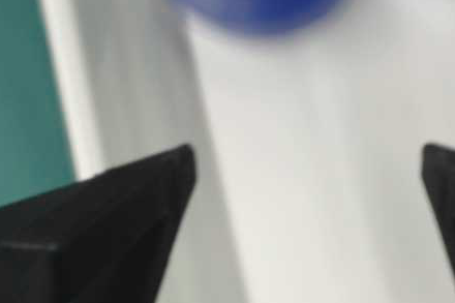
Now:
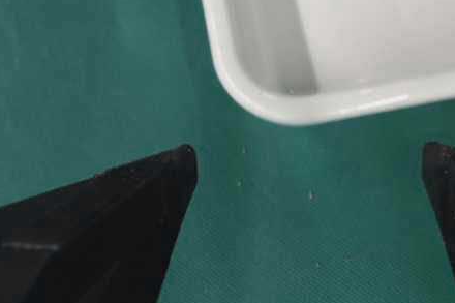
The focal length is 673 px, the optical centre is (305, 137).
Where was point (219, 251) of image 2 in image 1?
out of view
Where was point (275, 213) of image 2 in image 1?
out of view
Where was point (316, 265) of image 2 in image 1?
out of view
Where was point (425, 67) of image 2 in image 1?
out of view
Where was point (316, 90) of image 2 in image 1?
out of view
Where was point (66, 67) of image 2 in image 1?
out of view
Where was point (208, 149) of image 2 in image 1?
out of view
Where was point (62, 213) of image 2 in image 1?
on the gripper
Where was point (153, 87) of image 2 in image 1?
out of view
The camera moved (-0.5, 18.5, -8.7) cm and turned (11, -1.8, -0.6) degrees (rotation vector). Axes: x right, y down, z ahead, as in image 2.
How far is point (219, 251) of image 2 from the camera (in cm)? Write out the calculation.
Same point in image 1: out of view, so can't triangulate
Depth ≈ 26.6 cm
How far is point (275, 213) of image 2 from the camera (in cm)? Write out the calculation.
Same point in image 1: out of view, so can't triangulate
Depth ≈ 27.2 cm
